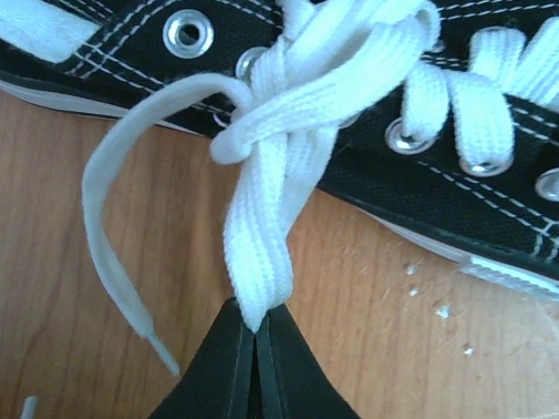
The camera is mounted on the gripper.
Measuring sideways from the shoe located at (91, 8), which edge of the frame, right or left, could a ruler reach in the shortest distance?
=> Left
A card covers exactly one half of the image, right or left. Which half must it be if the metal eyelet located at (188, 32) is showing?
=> Right
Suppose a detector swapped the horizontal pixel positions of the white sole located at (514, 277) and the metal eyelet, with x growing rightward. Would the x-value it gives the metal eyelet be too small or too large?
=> Too large
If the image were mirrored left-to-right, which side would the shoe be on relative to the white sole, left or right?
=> Right
